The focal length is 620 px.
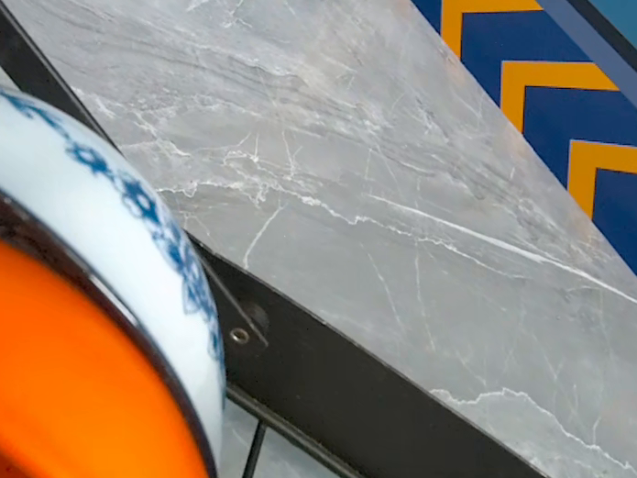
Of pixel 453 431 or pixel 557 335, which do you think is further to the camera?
pixel 557 335

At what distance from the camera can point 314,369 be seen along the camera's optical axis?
18.2 cm

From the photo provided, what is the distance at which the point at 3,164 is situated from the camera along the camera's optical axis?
0.080 meters

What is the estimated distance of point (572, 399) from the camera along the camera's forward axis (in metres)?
0.340

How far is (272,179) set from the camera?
29.9cm

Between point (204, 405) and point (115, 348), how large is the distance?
0.025m

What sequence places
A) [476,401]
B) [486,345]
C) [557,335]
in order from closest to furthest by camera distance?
[476,401] < [486,345] < [557,335]

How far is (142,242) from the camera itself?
0.093 m

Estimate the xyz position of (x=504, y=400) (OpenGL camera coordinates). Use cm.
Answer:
(8.2, -6.8, -31.0)

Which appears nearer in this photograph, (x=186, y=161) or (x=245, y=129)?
(x=186, y=161)

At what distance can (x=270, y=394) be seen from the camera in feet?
0.636

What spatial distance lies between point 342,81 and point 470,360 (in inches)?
6.72

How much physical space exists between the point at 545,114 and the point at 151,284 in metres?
0.503

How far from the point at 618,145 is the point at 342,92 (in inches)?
9.78

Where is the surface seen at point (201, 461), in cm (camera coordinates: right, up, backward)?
(-1.6, -2.8, -8.4)

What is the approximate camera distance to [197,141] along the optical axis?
284 millimetres

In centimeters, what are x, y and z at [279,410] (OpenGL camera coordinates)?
(-1.4, -4.9, -19.8)

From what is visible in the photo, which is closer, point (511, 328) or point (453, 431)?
point (453, 431)

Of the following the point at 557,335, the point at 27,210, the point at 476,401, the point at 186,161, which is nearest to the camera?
the point at 27,210

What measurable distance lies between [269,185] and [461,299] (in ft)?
0.372

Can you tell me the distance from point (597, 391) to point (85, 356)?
33.7 cm

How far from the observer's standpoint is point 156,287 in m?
0.091

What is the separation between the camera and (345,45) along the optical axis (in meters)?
0.411
